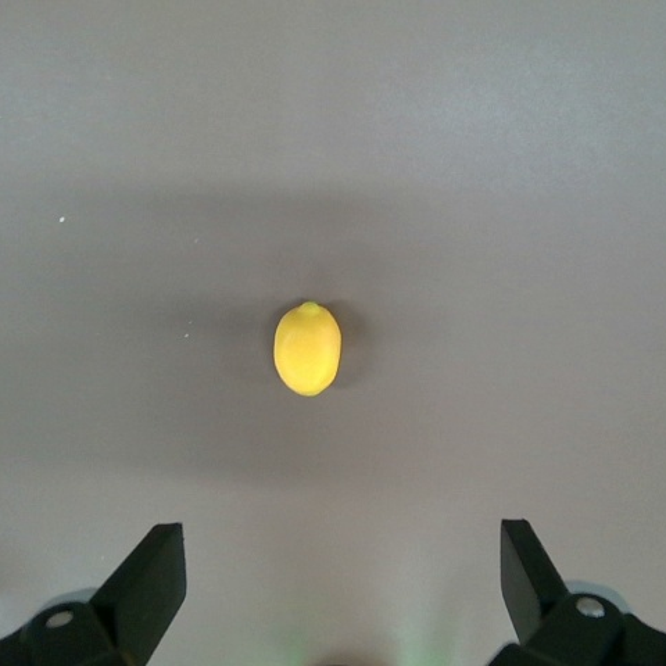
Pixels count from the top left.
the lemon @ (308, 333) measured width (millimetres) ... 61
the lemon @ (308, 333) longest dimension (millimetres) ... 87
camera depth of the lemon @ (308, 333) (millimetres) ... 487
